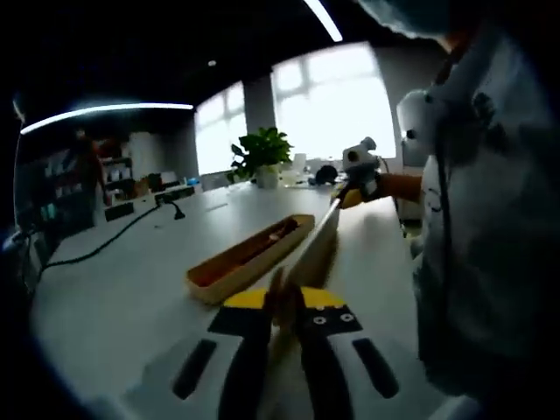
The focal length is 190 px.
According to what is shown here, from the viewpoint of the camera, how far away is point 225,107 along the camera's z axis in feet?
10.37

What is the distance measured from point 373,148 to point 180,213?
57.1cm

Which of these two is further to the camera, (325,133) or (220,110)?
(220,110)

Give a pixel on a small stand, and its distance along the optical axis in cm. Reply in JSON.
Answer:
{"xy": [179, 214], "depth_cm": 51.3}

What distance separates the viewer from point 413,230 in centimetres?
181.4

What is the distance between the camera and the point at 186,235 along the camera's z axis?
0.36 m

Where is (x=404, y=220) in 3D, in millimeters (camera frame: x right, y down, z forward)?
(1551, 162, 2021)

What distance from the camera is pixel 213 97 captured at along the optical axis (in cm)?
325.1

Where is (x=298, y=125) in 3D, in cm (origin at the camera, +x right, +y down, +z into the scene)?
(20.2, -124.3, 255.5)

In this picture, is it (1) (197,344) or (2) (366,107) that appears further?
(2) (366,107)

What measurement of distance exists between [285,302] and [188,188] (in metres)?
3.21

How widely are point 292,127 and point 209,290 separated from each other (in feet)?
9.18

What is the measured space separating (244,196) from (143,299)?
27.29 inches

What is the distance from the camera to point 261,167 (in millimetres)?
1017

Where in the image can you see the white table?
[114, 289]

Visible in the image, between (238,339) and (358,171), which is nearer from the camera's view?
(238,339)

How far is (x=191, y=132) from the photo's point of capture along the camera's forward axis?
3818 mm

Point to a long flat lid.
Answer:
(318,243)

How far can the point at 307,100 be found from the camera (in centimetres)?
235.6

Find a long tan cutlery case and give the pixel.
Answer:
(230, 265)

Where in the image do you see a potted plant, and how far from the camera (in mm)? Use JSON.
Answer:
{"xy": [261, 155], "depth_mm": 1053}

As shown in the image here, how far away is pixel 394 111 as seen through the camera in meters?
1.79

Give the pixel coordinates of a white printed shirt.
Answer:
[491, 227]
